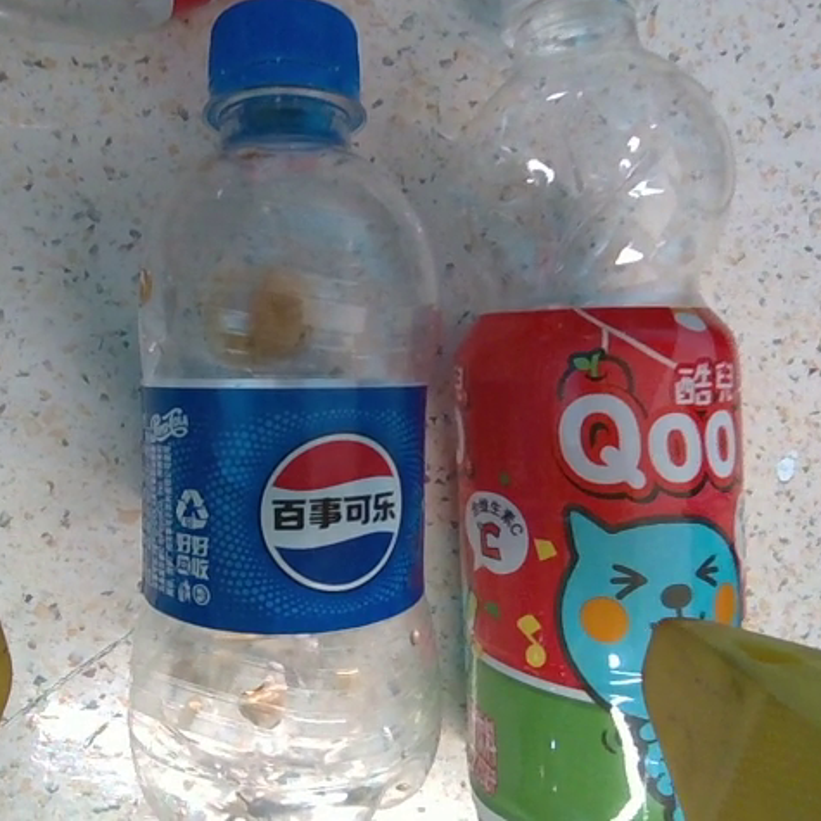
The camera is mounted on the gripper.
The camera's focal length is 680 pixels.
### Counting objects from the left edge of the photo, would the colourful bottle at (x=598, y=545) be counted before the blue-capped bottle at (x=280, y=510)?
no

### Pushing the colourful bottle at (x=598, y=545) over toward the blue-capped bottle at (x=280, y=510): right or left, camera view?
left

